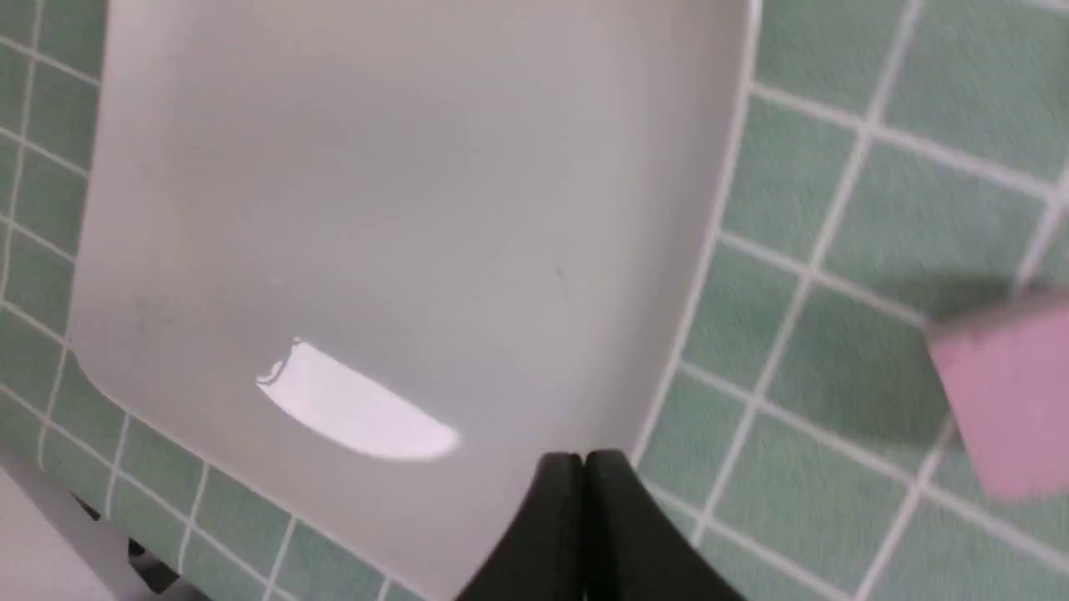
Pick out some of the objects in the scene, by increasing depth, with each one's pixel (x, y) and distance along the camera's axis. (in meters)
1. pink block: [1004, 371]; 0.180 m
2. white plastic tray: [371, 263]; 0.284 m

